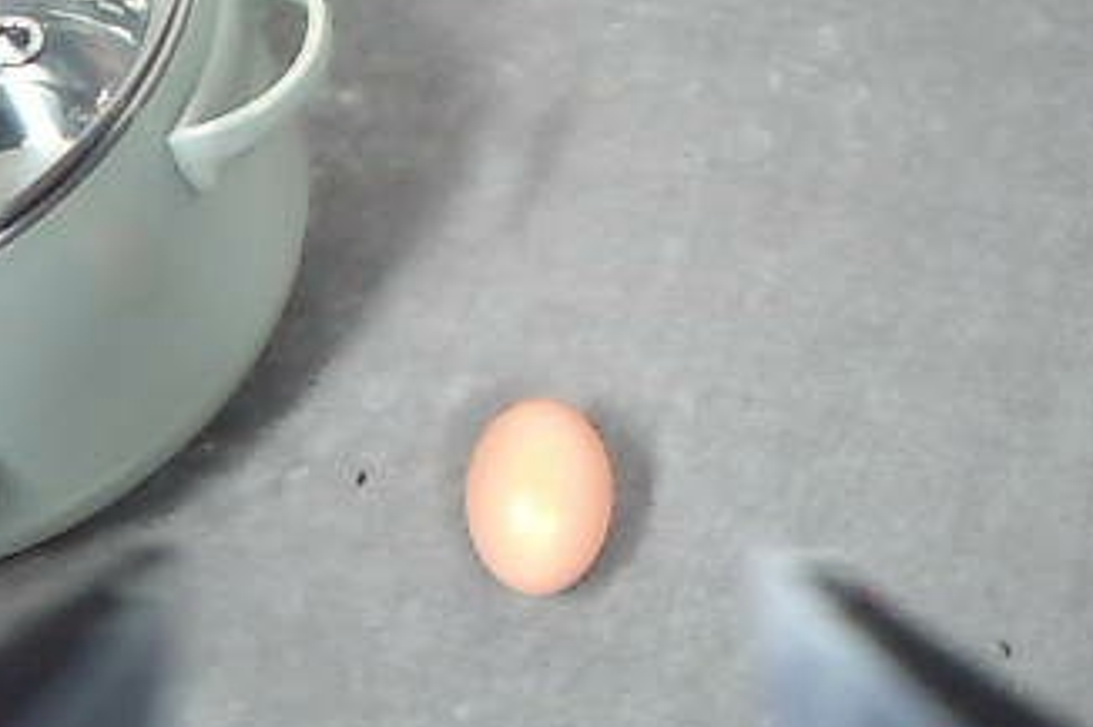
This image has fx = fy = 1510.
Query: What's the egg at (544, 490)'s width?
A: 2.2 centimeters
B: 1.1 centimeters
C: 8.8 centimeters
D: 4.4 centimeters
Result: D
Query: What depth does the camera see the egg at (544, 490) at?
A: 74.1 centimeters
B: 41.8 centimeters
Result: B
